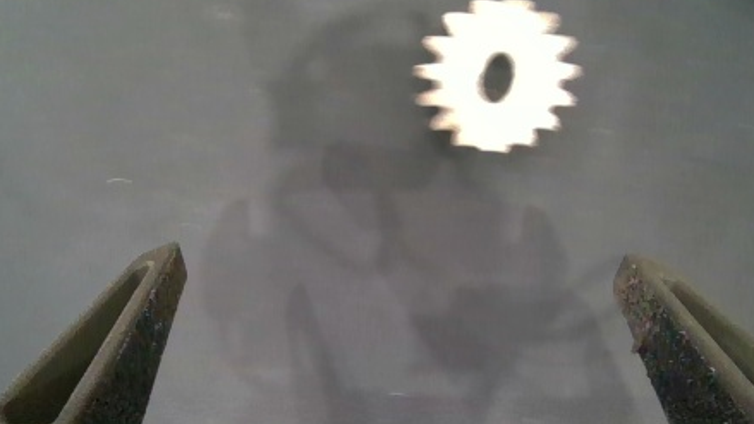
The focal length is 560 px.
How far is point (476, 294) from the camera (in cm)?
21.2
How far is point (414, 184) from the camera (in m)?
0.197
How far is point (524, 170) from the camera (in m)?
0.196
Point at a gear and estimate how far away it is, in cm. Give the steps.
Pixel: (504, 28)
Edge pixels: (418, 76), (576, 76)
Size in the image = 576 - 418 = 158 px
Actual size ~ 4.6 cm
Distance = focal length * actual size / size in the image = 560 * 4.6 / 158 = 16.3 cm
